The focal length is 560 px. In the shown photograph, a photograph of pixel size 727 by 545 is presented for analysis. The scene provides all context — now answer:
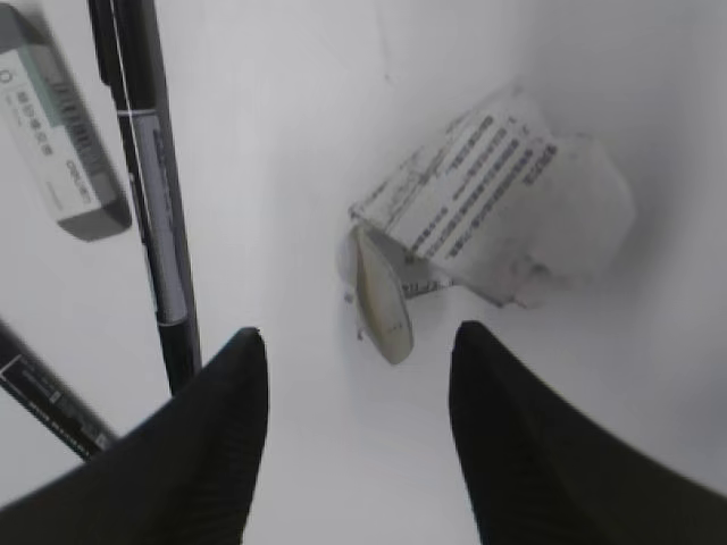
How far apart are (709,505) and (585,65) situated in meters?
0.115

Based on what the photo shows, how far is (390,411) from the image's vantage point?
185 millimetres

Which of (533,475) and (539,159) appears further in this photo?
(539,159)

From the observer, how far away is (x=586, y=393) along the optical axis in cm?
17.9

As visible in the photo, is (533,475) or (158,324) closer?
(533,475)

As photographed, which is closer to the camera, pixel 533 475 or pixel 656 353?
pixel 533 475

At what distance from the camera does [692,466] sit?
186 millimetres

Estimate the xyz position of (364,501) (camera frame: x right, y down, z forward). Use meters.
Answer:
(-0.001, 0.089, 0.198)

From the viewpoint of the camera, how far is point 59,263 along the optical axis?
172 mm

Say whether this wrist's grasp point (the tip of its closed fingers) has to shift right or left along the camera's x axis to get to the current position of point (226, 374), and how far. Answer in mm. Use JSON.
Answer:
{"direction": "left", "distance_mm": 23}

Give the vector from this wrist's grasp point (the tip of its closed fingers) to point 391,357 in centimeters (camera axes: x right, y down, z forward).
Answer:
(0.8, 0.2, 2.3)

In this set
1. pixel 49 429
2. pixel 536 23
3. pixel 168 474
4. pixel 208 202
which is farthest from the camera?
pixel 49 429

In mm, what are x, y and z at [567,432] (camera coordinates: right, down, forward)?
(28, 25, 79)

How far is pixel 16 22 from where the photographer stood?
140 millimetres

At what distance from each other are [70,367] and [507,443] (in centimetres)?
15.5

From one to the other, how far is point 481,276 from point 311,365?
2.40 inches

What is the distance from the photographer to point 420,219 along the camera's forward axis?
160 millimetres

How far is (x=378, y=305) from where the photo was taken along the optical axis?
14.1 centimetres

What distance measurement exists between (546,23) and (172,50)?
9.7 cm

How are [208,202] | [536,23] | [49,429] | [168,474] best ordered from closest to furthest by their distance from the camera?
[168,474] < [536,23] < [208,202] < [49,429]

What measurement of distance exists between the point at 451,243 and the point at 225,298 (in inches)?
2.81

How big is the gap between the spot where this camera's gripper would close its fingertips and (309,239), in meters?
0.055

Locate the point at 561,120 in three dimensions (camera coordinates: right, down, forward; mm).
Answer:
(52, -35, 150)

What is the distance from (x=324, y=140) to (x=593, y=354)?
0.105 meters

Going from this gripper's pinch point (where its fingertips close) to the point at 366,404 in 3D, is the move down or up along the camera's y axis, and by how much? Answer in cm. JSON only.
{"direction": "down", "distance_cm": 2.5}

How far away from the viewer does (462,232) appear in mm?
161

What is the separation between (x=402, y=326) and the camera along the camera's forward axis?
142 mm
